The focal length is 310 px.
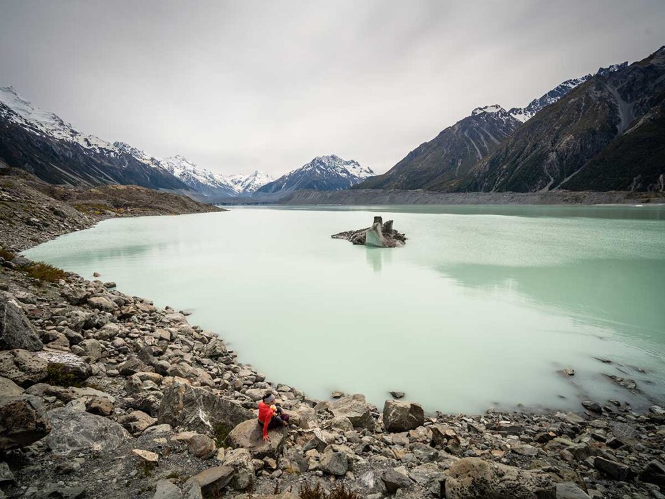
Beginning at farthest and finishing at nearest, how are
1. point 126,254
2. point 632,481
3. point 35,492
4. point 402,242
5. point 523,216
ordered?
1. point 523,216
2. point 402,242
3. point 126,254
4. point 632,481
5. point 35,492

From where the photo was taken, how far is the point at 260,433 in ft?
18.3

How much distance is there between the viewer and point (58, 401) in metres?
5.54

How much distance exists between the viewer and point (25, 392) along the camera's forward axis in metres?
5.44

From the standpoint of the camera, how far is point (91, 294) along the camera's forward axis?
12.6 m

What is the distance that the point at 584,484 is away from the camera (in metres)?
4.81

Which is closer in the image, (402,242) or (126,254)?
(126,254)

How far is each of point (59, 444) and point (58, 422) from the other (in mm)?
439

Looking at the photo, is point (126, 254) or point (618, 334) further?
point (126, 254)

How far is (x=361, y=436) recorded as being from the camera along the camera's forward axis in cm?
629

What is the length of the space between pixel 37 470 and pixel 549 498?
22.1 ft

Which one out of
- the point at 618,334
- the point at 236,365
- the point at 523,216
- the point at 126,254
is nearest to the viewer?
the point at 236,365

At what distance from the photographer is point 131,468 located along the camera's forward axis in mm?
4461

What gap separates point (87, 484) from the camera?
406cm

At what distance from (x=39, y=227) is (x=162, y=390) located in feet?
154

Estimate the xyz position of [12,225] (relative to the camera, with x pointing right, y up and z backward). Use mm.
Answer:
(-35525, 2705, -34312)

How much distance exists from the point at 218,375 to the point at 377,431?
186 inches

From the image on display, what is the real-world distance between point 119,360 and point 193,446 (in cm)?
487

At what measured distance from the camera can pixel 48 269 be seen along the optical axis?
49.6 ft

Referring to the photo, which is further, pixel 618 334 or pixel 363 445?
pixel 618 334

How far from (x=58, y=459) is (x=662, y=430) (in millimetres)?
11057

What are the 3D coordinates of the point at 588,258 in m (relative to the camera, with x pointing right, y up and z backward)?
(22.37, -0.77, -26.97)

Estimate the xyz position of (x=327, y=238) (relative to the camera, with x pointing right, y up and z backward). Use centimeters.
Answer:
(-71, 155, -4475)
